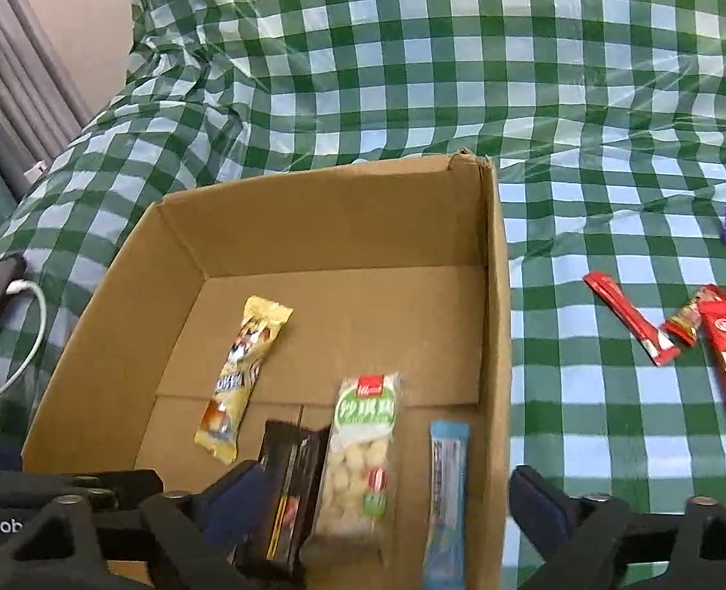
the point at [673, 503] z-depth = 231mm
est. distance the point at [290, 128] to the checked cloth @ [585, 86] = 361mm
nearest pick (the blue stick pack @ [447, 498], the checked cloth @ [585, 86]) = The blue stick pack
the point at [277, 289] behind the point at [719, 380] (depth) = 136mm
